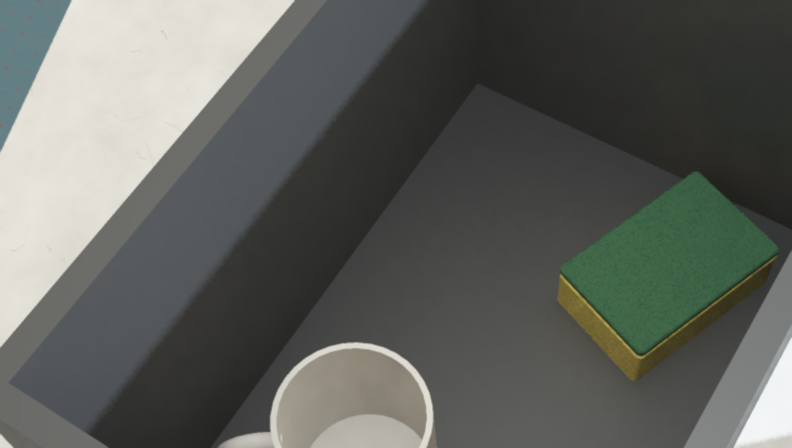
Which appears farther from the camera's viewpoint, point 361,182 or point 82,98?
point 82,98

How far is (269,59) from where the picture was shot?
55.2 cm

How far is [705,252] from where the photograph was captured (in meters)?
0.687

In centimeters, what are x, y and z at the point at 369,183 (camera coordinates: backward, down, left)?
(-71.9, -2.4, 1.6)

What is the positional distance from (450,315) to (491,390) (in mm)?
53

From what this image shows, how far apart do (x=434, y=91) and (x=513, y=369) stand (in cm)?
17.4

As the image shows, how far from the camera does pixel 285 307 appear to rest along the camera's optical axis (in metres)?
0.693

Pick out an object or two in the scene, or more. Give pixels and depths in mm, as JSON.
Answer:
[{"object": "sponge", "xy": [665, 274], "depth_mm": 682}]

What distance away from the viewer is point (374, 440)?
2.240ft

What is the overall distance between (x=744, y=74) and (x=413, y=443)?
268 millimetres

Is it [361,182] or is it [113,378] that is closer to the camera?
[113,378]

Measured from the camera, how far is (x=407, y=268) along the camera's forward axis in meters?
0.740

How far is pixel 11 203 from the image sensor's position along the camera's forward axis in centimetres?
78.7

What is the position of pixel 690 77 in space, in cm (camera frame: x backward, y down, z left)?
(-67.9, -8.1, -16.3)

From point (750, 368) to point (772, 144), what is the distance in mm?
254

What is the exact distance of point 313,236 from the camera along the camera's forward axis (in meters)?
0.682

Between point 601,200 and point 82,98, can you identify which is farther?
point 82,98

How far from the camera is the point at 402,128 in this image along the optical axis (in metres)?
0.725
